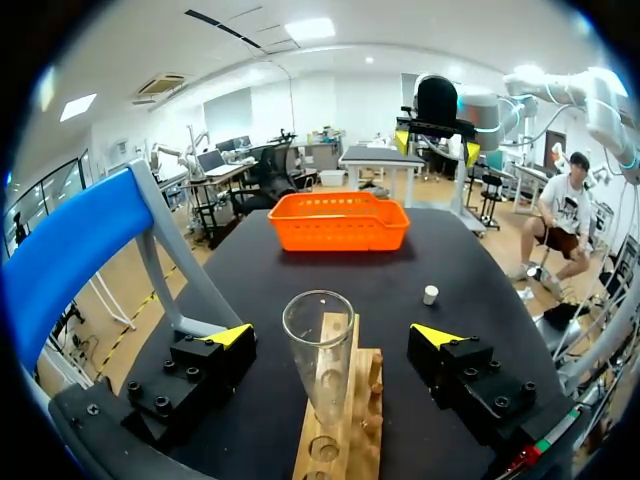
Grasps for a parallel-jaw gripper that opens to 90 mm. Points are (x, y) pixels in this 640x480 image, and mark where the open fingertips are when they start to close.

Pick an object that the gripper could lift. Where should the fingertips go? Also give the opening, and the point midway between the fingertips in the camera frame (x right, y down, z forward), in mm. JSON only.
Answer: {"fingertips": [[417, 295], [440, 303]], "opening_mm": 42, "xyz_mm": [161, 80, 315]}

